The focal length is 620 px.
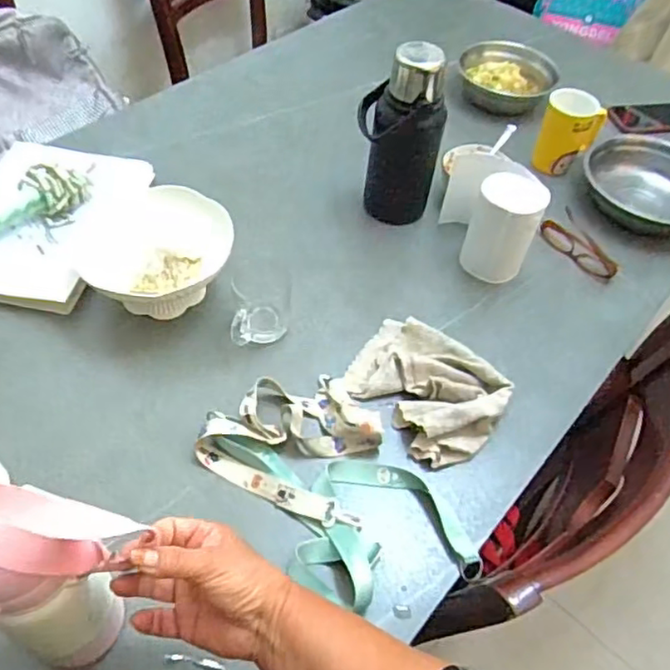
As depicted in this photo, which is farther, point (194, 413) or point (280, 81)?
point (280, 81)

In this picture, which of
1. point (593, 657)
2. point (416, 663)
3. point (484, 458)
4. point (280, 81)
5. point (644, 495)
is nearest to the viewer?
point (416, 663)

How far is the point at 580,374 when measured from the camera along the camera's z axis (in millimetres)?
750

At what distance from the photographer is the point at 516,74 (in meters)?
1.082

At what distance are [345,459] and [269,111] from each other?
695 millimetres

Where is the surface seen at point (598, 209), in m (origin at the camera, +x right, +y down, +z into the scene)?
(0.398, -0.189, 0.930)

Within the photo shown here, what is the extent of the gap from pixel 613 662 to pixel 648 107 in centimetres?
122.6

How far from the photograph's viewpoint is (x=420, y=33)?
1249 mm

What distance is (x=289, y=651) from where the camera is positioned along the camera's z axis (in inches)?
16.21

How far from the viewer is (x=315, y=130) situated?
106.8 centimetres

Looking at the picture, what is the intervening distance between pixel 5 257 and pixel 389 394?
0.534 meters

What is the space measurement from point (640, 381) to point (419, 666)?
0.511 metres

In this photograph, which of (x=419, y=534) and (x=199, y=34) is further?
(x=199, y=34)

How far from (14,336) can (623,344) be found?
2.477ft

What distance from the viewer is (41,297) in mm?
773

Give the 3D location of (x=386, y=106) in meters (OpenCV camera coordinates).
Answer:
(0.067, -0.297, 0.803)

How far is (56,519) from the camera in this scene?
391 mm

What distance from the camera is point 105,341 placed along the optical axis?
0.770 meters

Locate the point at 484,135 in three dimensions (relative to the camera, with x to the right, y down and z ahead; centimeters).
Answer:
(26.1, -34.9, 107.8)

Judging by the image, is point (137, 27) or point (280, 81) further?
point (137, 27)

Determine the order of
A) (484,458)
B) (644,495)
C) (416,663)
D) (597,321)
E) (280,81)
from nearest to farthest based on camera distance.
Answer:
(416,663), (644,495), (484,458), (597,321), (280,81)

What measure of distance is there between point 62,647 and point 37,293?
44.6 centimetres

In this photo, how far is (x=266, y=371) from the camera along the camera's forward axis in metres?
0.756
